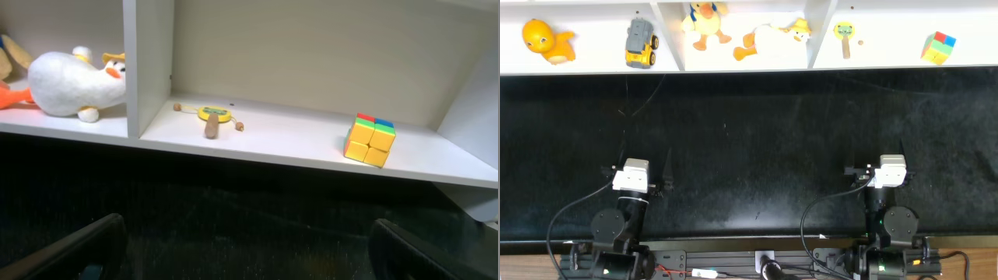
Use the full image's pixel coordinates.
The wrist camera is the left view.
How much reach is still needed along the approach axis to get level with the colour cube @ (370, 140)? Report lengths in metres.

0.210 m

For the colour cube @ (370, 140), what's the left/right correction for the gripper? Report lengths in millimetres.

right: 149 mm

